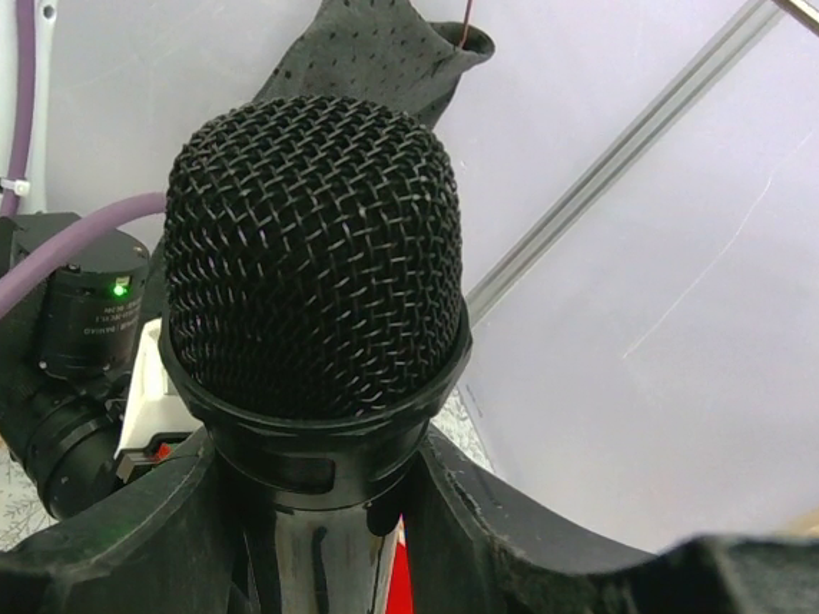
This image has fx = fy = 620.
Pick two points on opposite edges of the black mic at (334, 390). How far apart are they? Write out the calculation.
Physical size: about 3.9 cm
Edge pixels: (180, 393), (450, 389)
Size in the image = sqrt((450 - 180)^2 + (393 - 389)^2) = 270 px
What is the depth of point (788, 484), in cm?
60.2
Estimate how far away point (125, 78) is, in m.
0.644
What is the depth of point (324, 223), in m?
0.075
